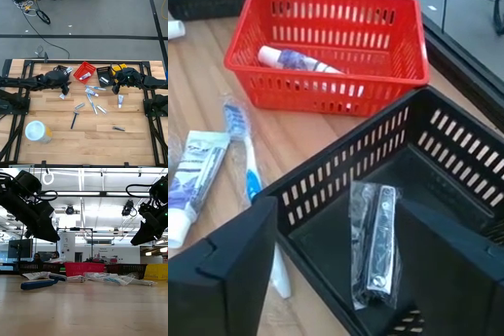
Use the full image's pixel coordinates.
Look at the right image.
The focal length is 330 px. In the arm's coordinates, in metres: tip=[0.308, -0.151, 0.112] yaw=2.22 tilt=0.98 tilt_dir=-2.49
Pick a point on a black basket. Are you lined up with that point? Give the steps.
Black basket: pixel (427, 186)
Going straight down, the gripper lands at: (327, 293)
Offset right in the image: about 0.077 m
Offset up in the image: about 0.077 m
Image right, in the arm's axes = (cos(yaw), sin(yaw)) = (cos(2.22), sin(2.22)) = (-0.605, 0.797)
Image up, in the arm's axes = (-sin(yaw), cos(yaw)) = (-0.797, -0.605)
Move = offset right * image right + offset up * image up = 0.077 * (-0.605, 0.797) + 0.077 * (-0.797, -0.605) = (-0.108, 0.015) m
Target = tip + move = (0.308, -0.151) + (-0.108, 0.015) = (0.200, -0.136) m
Length of the move = sqrt((-0.108)^2 + 0.015^2) = 0.109 m
Lined up (within 0.02 m)? 0.109 >= 0.02, so no
